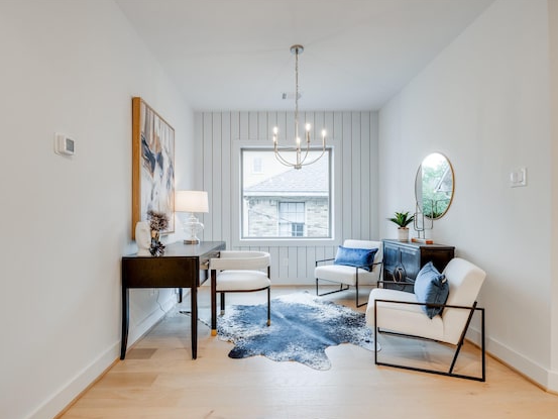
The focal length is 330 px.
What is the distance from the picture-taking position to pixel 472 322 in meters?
2.84

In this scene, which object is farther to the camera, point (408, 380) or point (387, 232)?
point (387, 232)

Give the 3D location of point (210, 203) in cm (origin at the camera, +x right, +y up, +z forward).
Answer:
(-103, 9, 508)

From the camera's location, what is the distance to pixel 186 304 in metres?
4.13

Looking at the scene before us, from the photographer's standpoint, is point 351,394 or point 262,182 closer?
point 351,394

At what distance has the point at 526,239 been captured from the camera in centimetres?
218

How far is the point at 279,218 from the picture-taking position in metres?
5.31

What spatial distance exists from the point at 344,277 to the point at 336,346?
1403mm

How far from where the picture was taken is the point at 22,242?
1.60 m

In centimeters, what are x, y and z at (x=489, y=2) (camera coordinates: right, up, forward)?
(159, 155, 248)

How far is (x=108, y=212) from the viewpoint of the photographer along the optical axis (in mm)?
2423

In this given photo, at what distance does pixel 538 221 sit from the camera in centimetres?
208

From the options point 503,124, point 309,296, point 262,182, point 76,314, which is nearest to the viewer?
point 76,314

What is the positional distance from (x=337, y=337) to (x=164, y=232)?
6.56ft

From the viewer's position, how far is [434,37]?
2983mm

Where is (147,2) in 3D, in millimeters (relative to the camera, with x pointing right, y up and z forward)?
(-966, 1527, 2505)

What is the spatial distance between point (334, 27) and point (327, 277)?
2.79 m

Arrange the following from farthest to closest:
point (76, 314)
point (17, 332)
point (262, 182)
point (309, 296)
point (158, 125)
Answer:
point (262, 182), point (309, 296), point (158, 125), point (76, 314), point (17, 332)

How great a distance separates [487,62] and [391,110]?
79.3 inches

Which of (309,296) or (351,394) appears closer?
(351,394)

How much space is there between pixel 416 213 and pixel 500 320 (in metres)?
1.53

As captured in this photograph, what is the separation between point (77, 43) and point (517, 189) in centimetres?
299

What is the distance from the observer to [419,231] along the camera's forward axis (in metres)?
3.67
